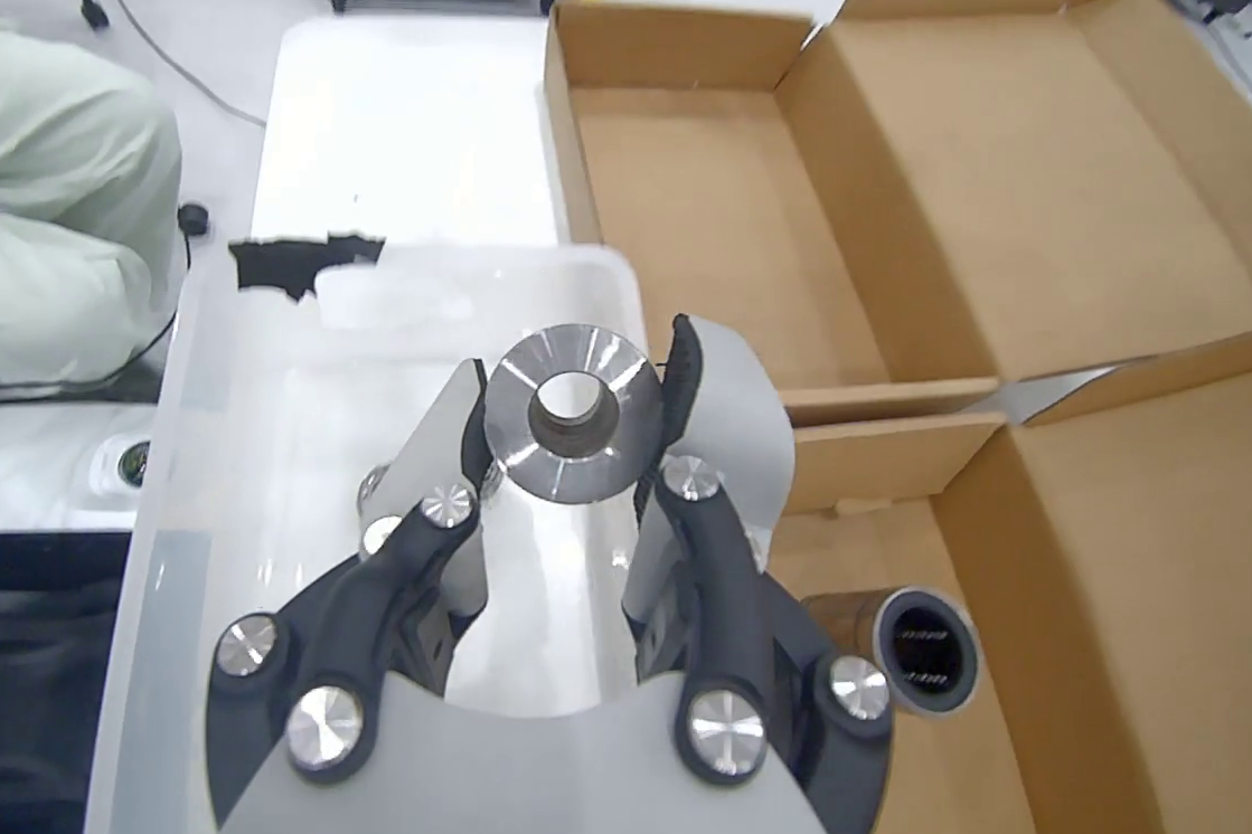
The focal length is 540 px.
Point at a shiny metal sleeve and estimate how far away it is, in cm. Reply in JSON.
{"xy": [574, 475], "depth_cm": 11.3}
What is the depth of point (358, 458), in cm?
29.7
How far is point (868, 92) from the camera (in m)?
0.36
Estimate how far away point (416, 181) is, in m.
0.38
